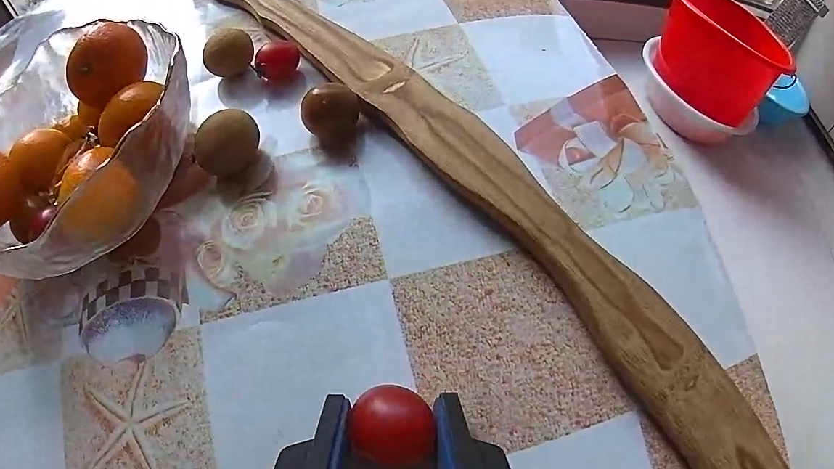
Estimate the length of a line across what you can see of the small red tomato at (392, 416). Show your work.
Real span ≈ 2.1 cm
Opposite edges: (392, 385), (392, 465)
Span in the image = 465 - 385 = 80 px
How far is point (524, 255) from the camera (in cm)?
14.6
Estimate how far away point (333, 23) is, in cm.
18.5
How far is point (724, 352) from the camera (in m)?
0.126
